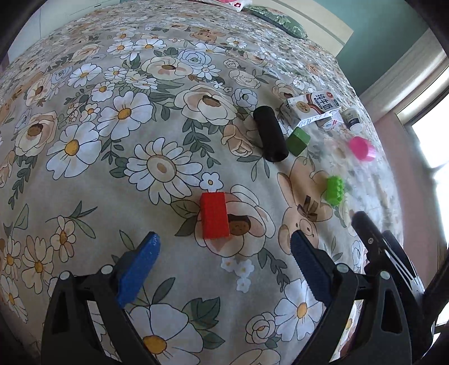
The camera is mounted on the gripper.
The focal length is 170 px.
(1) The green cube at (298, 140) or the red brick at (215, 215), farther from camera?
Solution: green cube
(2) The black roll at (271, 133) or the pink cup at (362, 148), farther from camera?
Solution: pink cup
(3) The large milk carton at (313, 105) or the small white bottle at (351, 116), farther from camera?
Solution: small white bottle
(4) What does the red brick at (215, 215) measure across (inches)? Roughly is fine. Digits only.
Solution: 1
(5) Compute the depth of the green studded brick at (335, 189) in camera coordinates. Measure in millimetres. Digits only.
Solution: 219
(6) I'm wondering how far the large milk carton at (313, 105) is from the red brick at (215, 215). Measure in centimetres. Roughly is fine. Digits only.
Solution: 26
